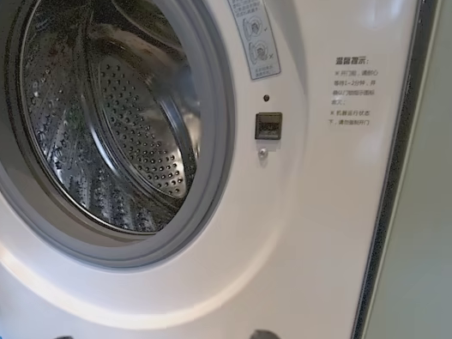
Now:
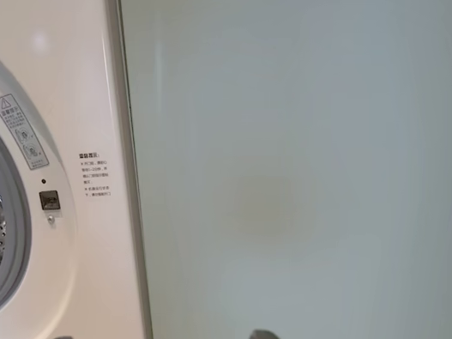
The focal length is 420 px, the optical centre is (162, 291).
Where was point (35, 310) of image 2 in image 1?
[213, 268]
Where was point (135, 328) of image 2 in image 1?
[344, 315]
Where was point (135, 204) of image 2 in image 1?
[400, 143]
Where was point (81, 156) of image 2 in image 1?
[338, 61]
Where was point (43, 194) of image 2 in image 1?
[261, 117]
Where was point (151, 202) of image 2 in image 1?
[431, 141]
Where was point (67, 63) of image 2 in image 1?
out of view
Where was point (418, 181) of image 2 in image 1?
out of view
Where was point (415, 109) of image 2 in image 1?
out of view
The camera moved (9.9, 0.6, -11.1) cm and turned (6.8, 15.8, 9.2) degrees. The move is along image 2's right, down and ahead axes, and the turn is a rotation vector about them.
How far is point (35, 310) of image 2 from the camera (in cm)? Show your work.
In image 1: (213, 268)
Lens distortion: small
Corrected for the turn = (213, 268) rotated by (-6.8, -15.8, -9.2) degrees = (96, 320)
Disparity in x = 96 - 35 = 61 px
Pixels from centre = 96 - 162 = -66 px
Depth = (focal length · move right - pixels from centre · move ahead) / disparity = (420 · 9.9 - (-66) · (-11.1)) / 61 = (4158 - 732.6) / 61 = 3425.4 / 61 = 56.2 cm
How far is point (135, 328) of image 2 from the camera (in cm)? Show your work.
In image 1: (344, 315)
Lens distortion: small
Corrected for the turn = (344, 315) rotated by (-6.8, -15.8, -9.2) degrees = (225, 343)
Disparity in x = 225 - 135 = 90 px
Pixels from centre = 225 - 162 = 63 px
Depth = (focal length · move right - pixels from centre · move ahead) / disparity = (420 · 9.9 - 63 · (-11.1)) / 90 = (4158 - (-699.3)) / 90 = 4857.3 / 90 = 54.0 cm
